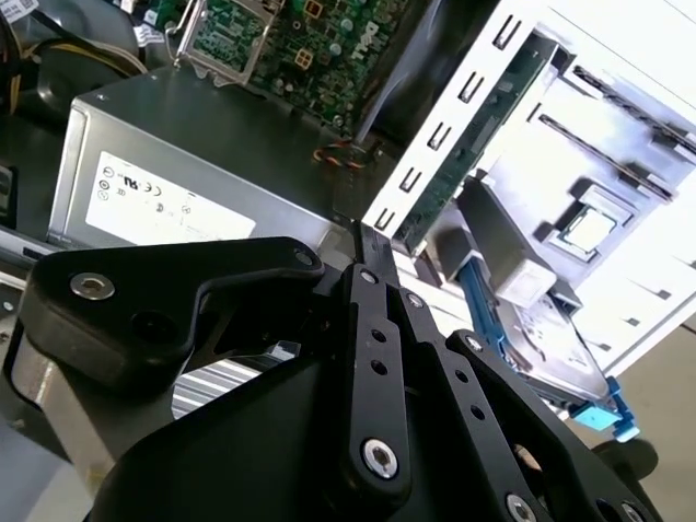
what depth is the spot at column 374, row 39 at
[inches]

11.9 in.

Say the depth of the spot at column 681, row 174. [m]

0.357 m.

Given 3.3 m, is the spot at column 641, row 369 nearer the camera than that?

Yes.

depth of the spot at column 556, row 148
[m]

0.347 m.

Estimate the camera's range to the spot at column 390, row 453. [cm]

6.3 cm.

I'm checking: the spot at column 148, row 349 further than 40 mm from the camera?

Yes.

